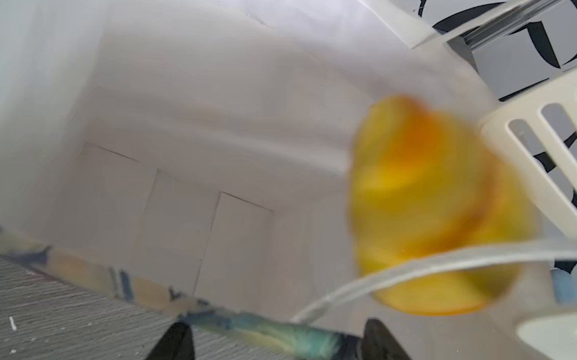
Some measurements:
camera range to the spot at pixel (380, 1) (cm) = 15
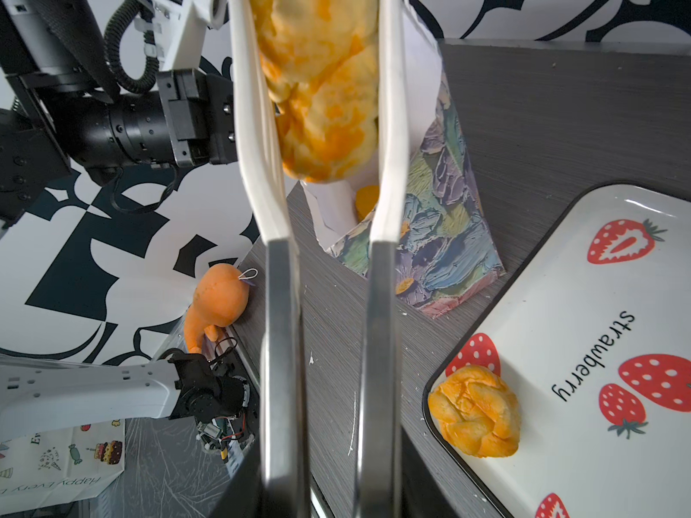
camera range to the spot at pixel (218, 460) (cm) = 51
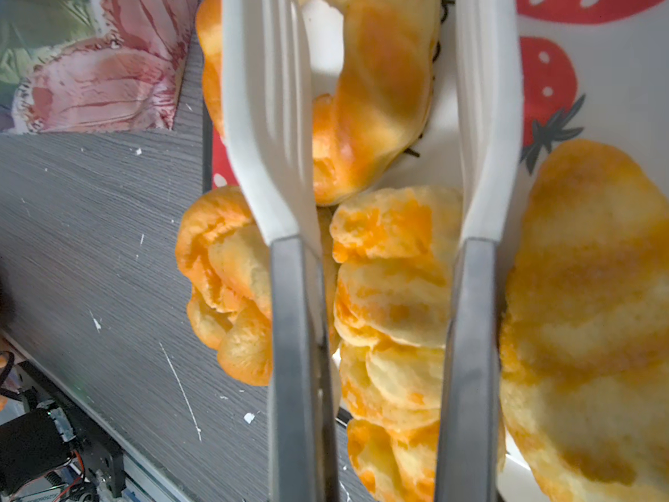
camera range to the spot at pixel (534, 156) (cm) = 12
